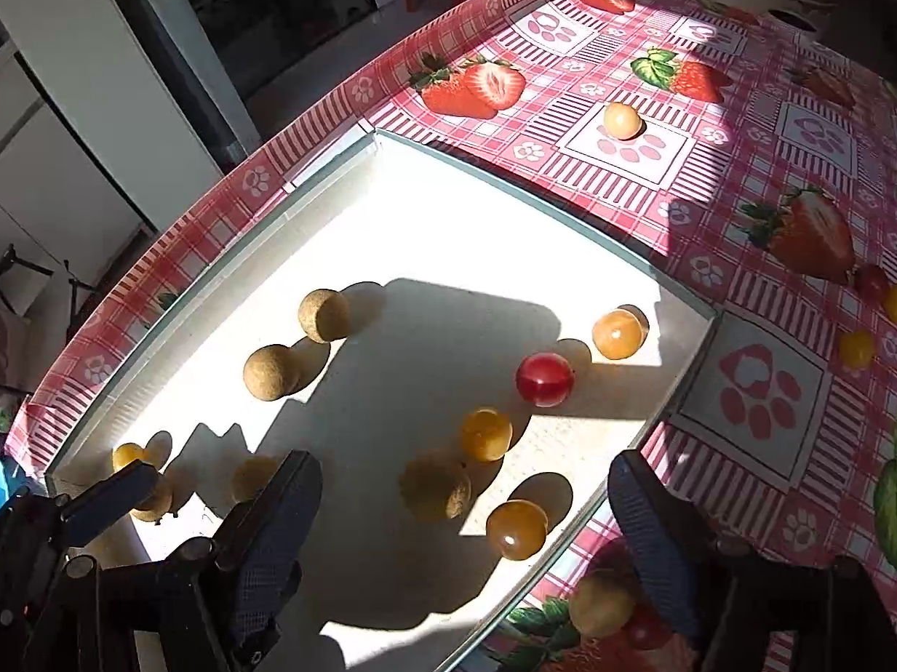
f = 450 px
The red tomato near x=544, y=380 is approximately 2.3 cm in width.
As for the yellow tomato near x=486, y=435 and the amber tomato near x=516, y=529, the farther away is the yellow tomato.
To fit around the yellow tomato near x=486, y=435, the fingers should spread 1.9 cm.
